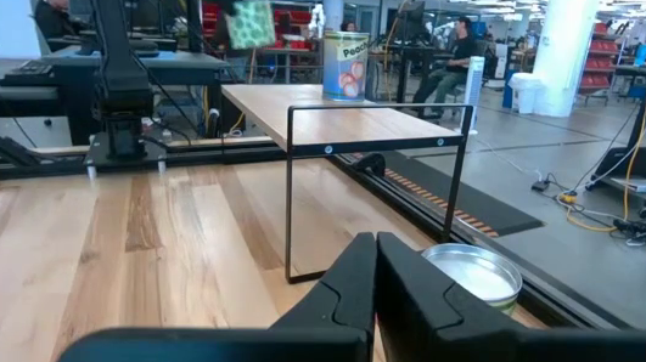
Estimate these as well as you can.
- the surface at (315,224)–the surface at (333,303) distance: 46.2cm
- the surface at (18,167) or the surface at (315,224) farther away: The surface at (18,167)
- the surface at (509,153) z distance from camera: 370.9cm
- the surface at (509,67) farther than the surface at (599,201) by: 159.1cm
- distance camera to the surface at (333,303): 6.6cm
